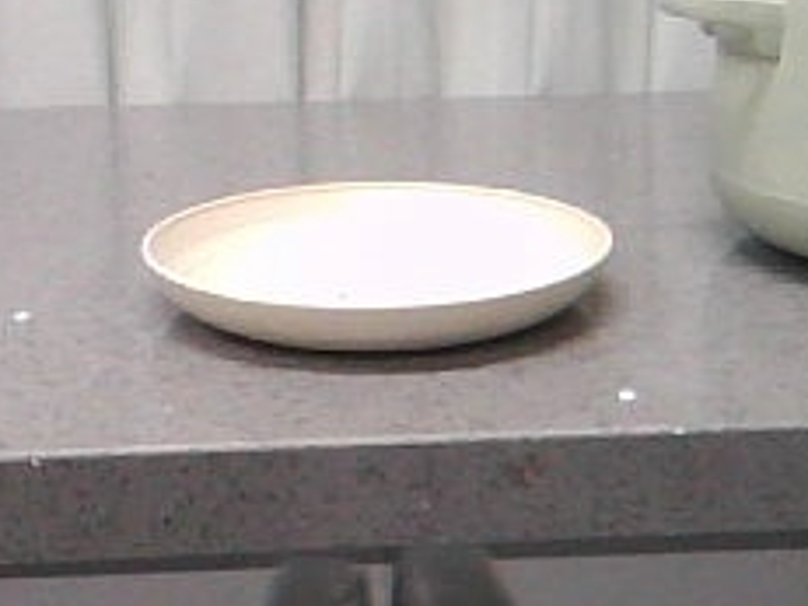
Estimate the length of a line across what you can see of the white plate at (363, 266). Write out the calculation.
Physical size: about 18.6 cm
Opposite edges: (152, 266), (596, 266)
Size in pixels = 596 - 152 = 444 px
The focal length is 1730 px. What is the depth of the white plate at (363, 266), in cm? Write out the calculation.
Depth = focal length * physical size / size in pixels = 1730 * 18.6 / 444 = 72.5 cm
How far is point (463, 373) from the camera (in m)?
0.640
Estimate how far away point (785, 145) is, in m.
0.729
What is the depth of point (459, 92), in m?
1.205
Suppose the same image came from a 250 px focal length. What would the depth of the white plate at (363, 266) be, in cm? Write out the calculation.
Depth = focal length * physical size / size in pixels = 250 * 18.6 / 444 = 10.5 cm
